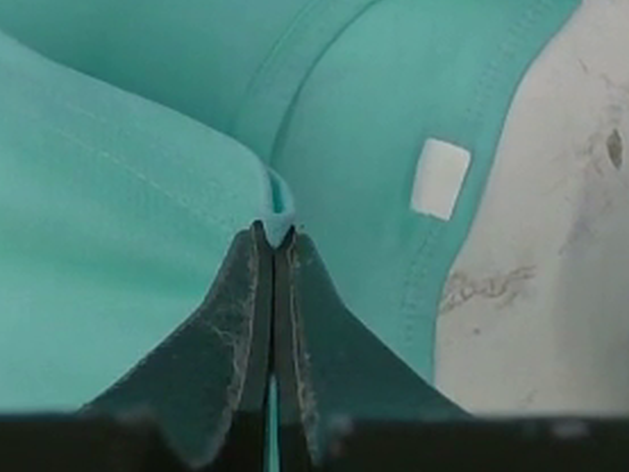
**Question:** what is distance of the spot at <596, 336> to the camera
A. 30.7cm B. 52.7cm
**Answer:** A

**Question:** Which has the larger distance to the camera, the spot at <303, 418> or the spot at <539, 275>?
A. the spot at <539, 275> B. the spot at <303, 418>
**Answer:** A

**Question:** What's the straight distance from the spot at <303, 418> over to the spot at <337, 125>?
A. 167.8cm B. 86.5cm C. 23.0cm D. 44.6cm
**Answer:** C

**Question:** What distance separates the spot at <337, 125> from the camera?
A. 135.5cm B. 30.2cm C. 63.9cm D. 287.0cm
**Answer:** B

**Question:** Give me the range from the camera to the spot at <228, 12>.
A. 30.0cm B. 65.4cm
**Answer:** A

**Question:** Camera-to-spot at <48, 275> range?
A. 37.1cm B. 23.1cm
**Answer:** B

